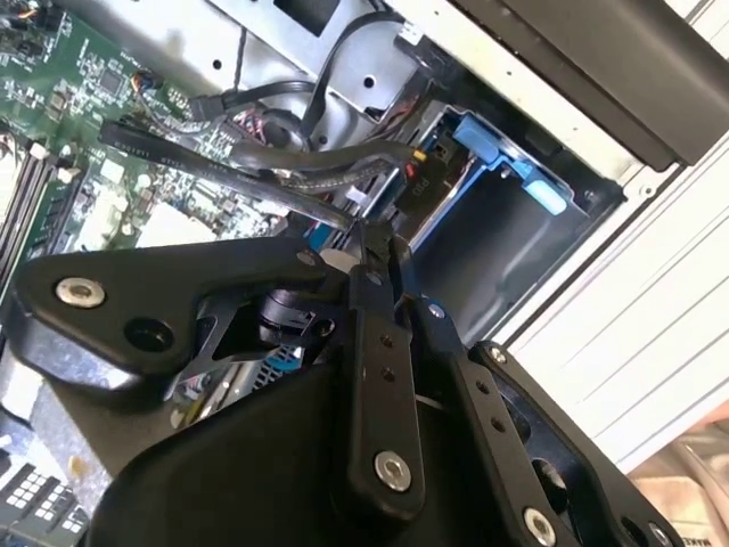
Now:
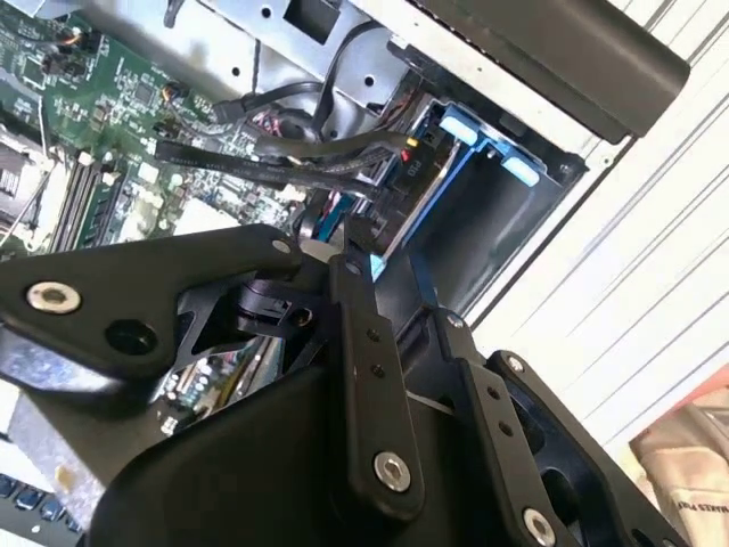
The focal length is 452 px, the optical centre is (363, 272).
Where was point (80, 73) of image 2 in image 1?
[36, 53]
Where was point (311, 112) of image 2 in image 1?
[300, 114]
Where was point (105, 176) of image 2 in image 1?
[61, 171]
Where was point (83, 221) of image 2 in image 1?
[33, 221]
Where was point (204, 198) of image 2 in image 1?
[174, 203]
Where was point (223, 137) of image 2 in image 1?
[200, 136]
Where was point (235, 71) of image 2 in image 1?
[216, 63]
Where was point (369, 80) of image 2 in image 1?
[369, 81]
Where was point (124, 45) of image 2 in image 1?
[89, 25]
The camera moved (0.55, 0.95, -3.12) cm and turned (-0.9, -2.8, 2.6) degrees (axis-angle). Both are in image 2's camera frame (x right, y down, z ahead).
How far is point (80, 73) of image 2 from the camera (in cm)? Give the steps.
In image 1: (36, 53)
Lens distortion: small
Corrected for the turn = (36, 53) rotated by (0.9, 2.8, -2.6) degrees = (57, 66)
Parallax in x = 57 − 80 = -23 px
Pixels from centre = 57 − 363 = -306 px
Depth = (focal length × move right − pixels from centre × move ahead) / parallax = (452 × 0.55 − (-306) × (-3.12)) / (-23) = (248.6 − 954.72) / (-23) = -706.12 / (-23) = 30.7 cm
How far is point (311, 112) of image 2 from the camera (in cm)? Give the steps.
In image 1: (300, 114)
Lens distortion: small
Corrected for the turn = (300, 114) rotated by (0.9, 2.8, -2.6) degrees = (315, 109)
Parallax in x = 315 − 311 = 4 px, too small to triangulate
Depth ≈ 32.2 cm
